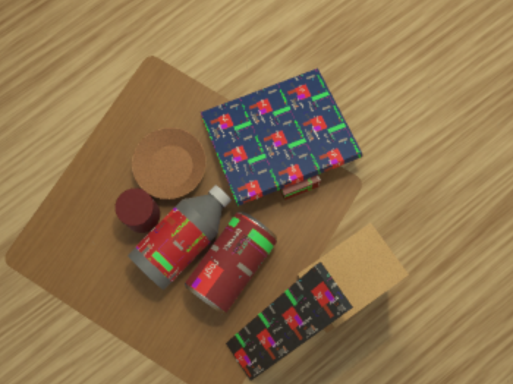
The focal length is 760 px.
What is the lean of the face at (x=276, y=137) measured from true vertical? 73 deg.
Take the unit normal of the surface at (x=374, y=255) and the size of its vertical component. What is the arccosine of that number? 0 deg.
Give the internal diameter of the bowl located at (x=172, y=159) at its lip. 9.9 cm.
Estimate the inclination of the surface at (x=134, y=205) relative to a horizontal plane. 0 deg.
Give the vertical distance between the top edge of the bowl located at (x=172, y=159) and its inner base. 1.9 cm.
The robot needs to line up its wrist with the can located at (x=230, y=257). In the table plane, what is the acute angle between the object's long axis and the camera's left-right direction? 54 deg.
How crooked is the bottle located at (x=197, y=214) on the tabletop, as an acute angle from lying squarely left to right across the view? 47 deg.
